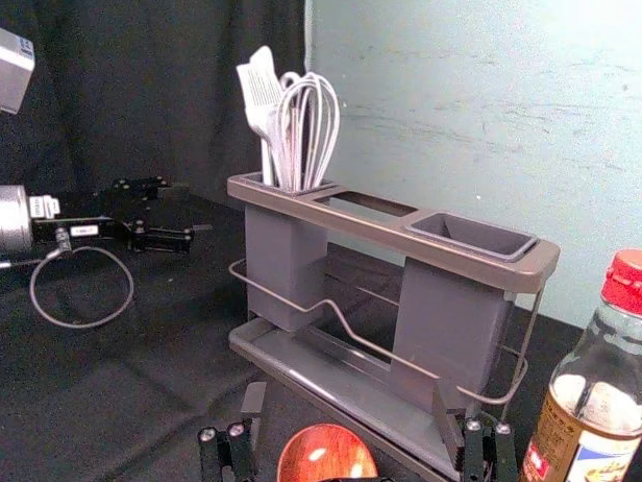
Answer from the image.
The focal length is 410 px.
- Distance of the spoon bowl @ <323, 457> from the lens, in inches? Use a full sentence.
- The estimated depth of the spoon bowl @ <323, 457> from the camera is 9.9 in.
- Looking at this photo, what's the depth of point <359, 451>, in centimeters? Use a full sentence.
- From the viewpoint of this photo, point <359, 451> is 25.2 cm away.
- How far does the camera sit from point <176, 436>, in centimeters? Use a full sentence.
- The depth of point <176, 436> is 28.8 cm.
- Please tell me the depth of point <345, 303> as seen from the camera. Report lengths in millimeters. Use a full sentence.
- The estimated depth of point <345, 303> from the camera is 476 mm.
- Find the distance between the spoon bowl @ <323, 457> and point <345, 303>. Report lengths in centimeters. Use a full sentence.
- The direct distance between the spoon bowl @ <323, 457> and point <345, 303> works out to 23.5 cm.
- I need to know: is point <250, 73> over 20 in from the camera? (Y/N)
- N
